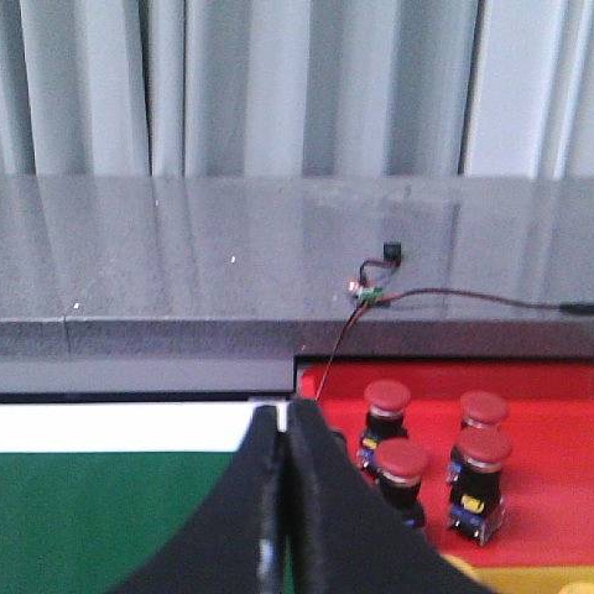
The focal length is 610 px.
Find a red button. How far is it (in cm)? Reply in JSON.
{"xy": [400, 457], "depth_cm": 42.3}
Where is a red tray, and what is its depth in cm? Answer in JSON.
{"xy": [589, 482], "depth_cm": 51.0}
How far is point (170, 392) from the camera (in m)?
0.637
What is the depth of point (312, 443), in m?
0.094
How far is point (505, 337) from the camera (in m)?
0.591
